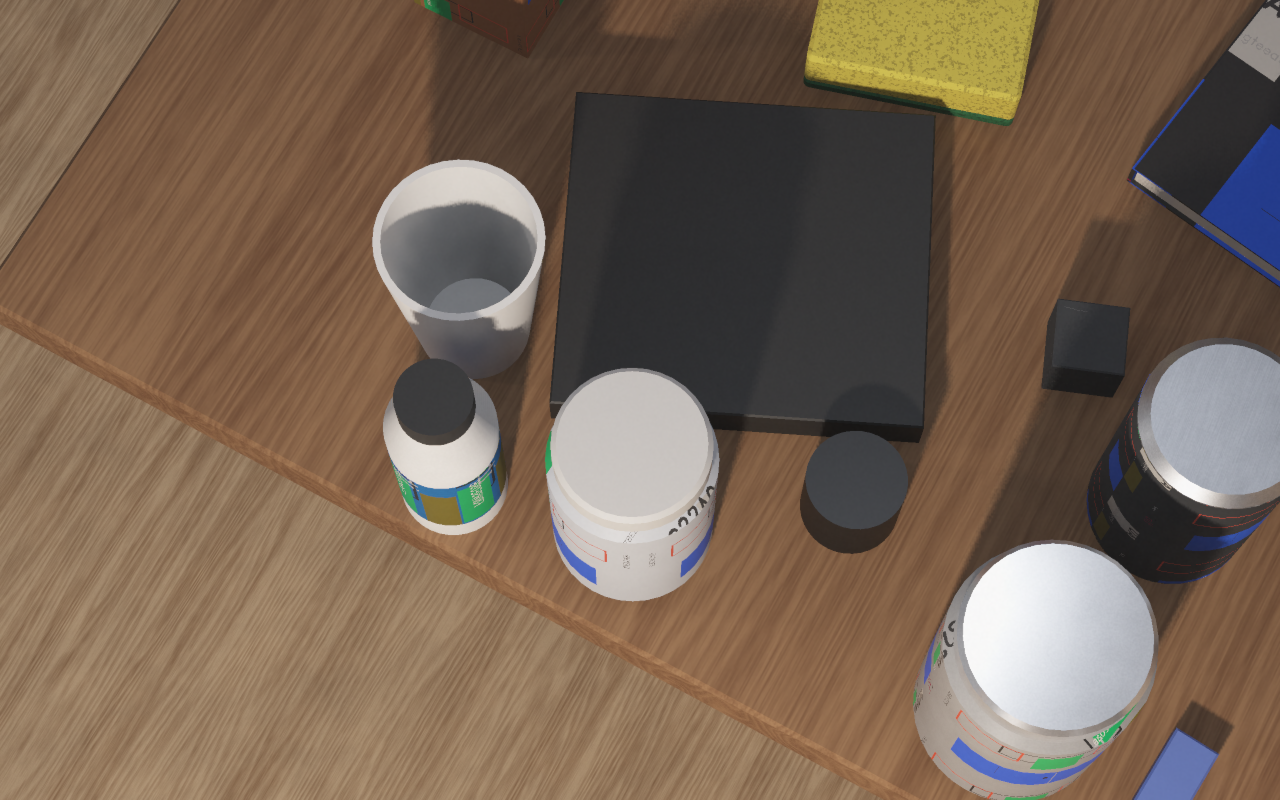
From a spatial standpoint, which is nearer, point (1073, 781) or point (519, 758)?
point (1073, 781)

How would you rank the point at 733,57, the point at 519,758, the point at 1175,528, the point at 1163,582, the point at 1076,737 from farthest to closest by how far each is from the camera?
1. the point at 519,758
2. the point at 733,57
3. the point at 1163,582
4. the point at 1175,528
5. the point at 1076,737

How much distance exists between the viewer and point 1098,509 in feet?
3.37

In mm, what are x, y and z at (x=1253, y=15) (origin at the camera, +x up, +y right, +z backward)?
(167, 266, -1108)

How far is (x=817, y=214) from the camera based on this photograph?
1070mm

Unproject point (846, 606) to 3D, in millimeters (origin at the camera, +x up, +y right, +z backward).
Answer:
(-84, 84, -1040)

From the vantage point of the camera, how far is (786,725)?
1.02 m

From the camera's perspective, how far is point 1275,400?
0.94m

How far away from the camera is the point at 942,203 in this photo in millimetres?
1095

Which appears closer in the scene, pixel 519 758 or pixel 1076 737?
pixel 1076 737

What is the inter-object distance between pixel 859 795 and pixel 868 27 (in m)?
0.72

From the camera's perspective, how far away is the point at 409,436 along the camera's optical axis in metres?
0.95

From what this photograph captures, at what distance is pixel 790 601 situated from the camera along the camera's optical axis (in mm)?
1041

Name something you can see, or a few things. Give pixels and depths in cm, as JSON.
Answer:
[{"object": "jar", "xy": [632, 483], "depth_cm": 93.5}, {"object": "can", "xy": [1191, 463], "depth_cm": 93.1}]

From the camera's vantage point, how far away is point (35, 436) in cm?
175.1

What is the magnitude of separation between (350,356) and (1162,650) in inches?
14.01

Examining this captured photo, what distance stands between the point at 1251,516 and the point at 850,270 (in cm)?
20.5

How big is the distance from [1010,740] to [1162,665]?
5.76 inches
